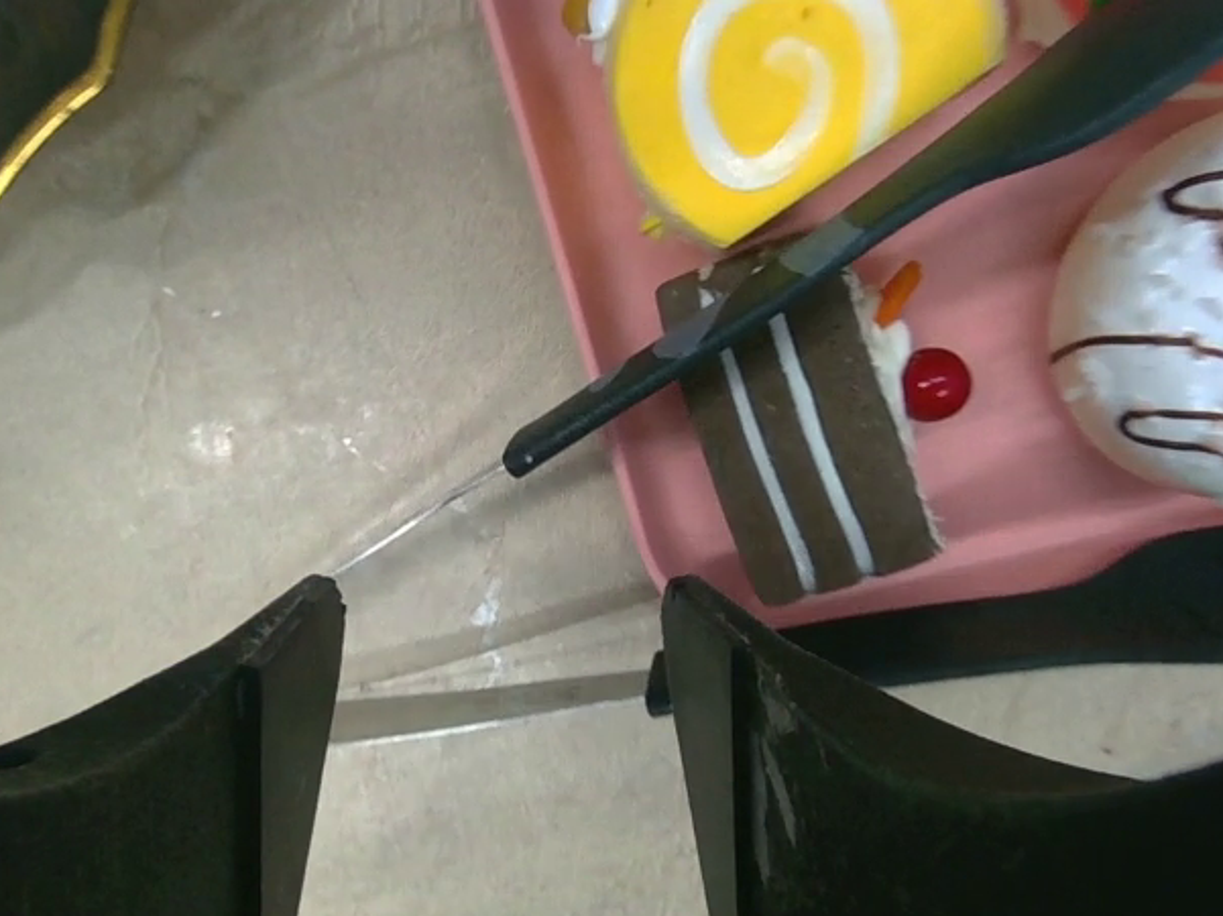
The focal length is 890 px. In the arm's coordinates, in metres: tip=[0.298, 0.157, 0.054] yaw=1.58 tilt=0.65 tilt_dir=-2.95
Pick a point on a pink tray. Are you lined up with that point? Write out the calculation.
Pink tray: pixel (1042, 509)
Where the gripper would land if it went straight down: (535, 513)
Error right in the image ≈ 0.107 m
Error up in the image ≈ 0.005 m
Image right, in the arm's axes = (cos(yaw), sin(yaw)) = (cos(1.58), sin(1.58)) = (-0.009, 1.000)
Image up, in the arm's axes = (-sin(yaw), cos(yaw)) = (-1.000, -0.009)
Move = error right × image right + error up × image up = 0.107 × (-0.009, 1.000) + 0.005 × (-1.000, -0.009) = (-0.006, 0.107) m
New position = tip + move = (0.298, 0.157) + (-0.006, 0.107) = (0.292, 0.264) m
Length of the move = √((-0.006)² + 0.107²) = 0.107 m
Lined up (within 0.02 m)? 0.107 ≥ 0.02, so no
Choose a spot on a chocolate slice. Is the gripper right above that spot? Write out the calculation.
Chocolate slice: pixel (796, 418)
Where the gripper would land if it went straight down: (535, 513)
Error right in the image ≈ 0.050 m
Error up in the image ≈ 0.028 m
Image right, in the arm's axes = (cos(yaw), sin(yaw)) = (cos(1.58), sin(1.58)) = (-0.009, 1.000)
Image up, in the arm's axes = (-sin(yaw), cos(yaw)) = (-1.000, -0.009)
Move = error right × image right + error up × image up = 0.050 × (-0.009, 1.000) + 0.028 × (-1.000, -0.009) = (-0.028, 0.050) m
New position = tip + move = (0.298, 0.157) + (-0.028, 0.050) = (0.270, 0.207) m
Length of the move = √((-0.028)² + 0.050²) = 0.057 m
Lined up (within 0.02 m)? 0.057 ≥ 0.02, so no
